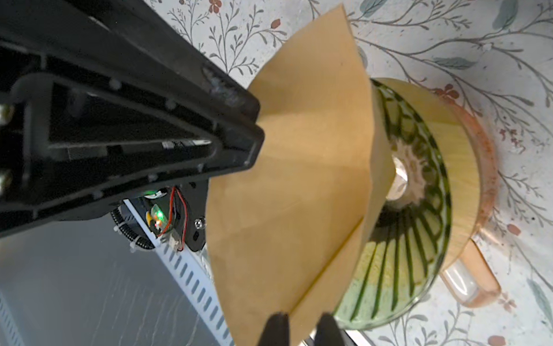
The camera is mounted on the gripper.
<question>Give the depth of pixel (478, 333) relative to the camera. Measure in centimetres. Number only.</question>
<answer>27</answer>
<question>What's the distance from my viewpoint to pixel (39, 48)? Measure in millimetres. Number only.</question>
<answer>83</answer>
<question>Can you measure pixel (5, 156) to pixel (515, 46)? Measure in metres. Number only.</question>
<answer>0.27</answer>
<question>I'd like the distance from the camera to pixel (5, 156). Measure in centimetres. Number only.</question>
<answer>10</answer>
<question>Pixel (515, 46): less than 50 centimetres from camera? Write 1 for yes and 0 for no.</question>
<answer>1</answer>
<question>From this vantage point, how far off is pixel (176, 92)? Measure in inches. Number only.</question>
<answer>4</answer>
